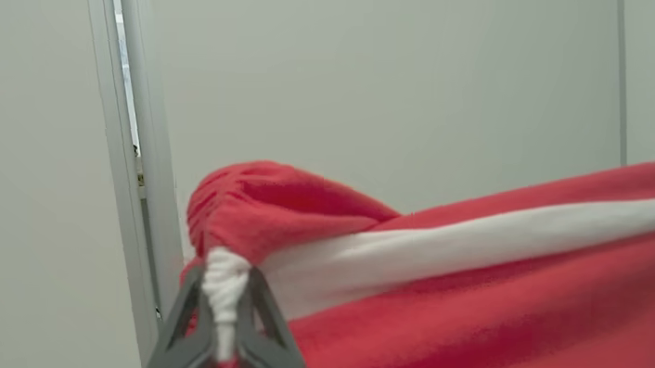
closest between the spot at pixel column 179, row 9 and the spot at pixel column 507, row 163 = spot at pixel column 179, row 9
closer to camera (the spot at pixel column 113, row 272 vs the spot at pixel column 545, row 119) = spot at pixel column 113, row 272
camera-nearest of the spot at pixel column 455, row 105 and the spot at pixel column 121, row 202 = spot at pixel column 121, row 202
